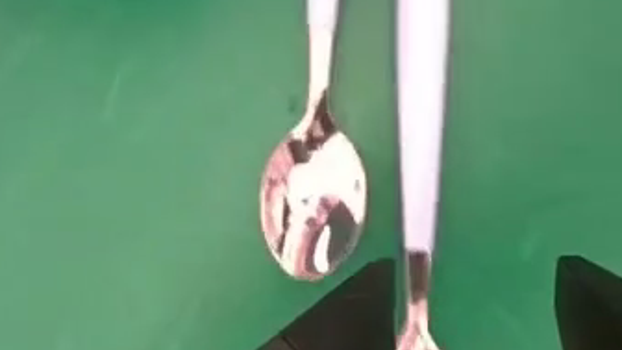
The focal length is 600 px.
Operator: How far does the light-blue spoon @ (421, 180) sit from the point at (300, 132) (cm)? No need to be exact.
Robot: Around 4cm
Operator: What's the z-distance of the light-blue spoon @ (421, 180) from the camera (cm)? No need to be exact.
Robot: Around 17cm
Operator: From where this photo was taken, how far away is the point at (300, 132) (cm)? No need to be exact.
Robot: Around 17cm
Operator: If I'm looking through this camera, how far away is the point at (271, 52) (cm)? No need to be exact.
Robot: Around 18cm
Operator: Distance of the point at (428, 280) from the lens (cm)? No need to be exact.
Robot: Around 17cm
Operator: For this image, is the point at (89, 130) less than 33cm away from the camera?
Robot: Yep
